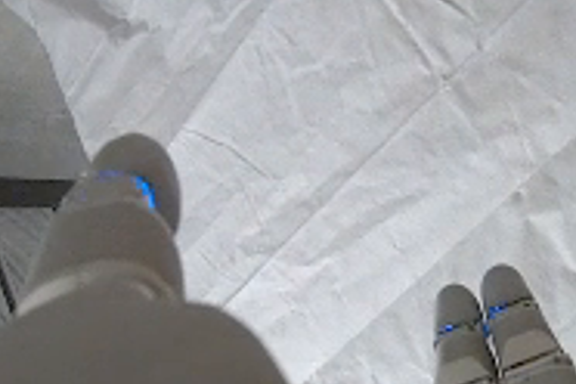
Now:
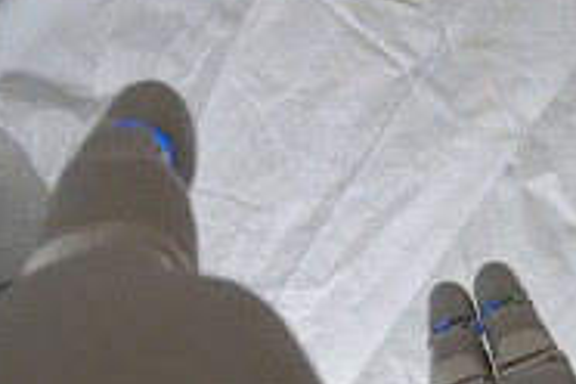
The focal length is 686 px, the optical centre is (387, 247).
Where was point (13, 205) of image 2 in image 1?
[34, 105]
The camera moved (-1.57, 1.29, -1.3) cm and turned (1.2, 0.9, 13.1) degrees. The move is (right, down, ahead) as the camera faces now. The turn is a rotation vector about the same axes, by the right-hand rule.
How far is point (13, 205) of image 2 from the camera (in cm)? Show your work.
In image 1: (34, 105)
Lens distortion: small, but non-square pixels can throw off triangulation
Depth ≈ 154.1 cm
